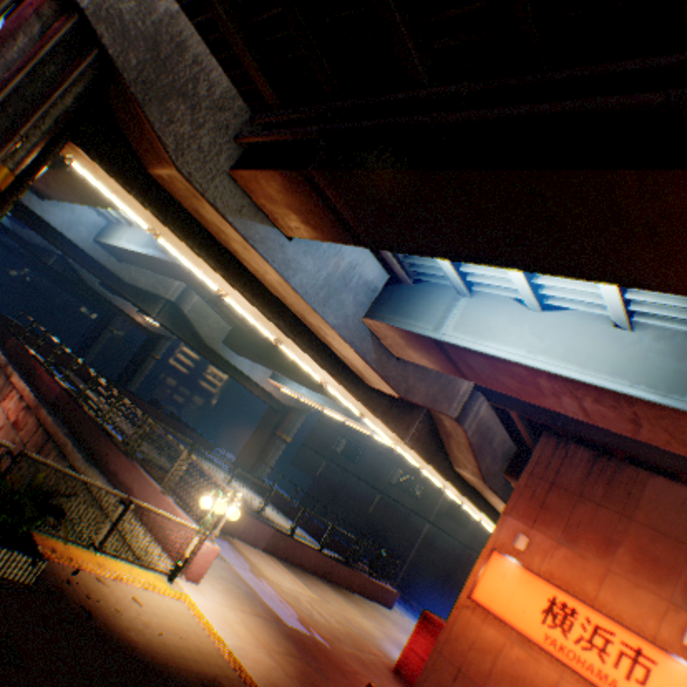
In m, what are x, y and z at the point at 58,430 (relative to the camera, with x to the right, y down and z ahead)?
(-10.08, 3.02, 18.33)

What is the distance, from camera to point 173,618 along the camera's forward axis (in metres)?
9.95

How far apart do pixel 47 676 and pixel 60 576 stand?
8.70ft

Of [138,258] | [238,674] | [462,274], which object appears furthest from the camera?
[138,258]

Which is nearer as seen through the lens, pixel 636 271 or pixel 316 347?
pixel 636 271

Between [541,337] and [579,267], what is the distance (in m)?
4.16

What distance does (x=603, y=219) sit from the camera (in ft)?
20.1

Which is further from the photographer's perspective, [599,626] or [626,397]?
[599,626]

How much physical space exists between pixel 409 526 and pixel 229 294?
3695cm

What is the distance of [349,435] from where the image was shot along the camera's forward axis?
54.1 metres

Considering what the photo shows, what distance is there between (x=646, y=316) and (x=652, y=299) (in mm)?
767

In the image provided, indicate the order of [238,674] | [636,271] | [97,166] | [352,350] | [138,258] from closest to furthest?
[636,271]
[238,674]
[97,166]
[352,350]
[138,258]

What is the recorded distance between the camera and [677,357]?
31.3ft

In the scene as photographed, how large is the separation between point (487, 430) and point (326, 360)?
7818 millimetres

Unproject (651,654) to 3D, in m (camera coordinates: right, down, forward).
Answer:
(7.38, 7.46, 13.75)

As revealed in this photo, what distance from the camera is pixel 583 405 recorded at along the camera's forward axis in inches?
442

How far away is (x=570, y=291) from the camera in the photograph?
35.6ft

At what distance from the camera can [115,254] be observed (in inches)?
1187

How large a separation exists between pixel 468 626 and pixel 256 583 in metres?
6.37

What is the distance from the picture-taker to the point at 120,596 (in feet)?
30.6

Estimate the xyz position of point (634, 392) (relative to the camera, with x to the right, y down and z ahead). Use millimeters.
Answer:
(5025, 811, 9622)

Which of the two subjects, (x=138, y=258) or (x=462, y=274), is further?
(x=138, y=258)

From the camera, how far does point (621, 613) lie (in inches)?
576
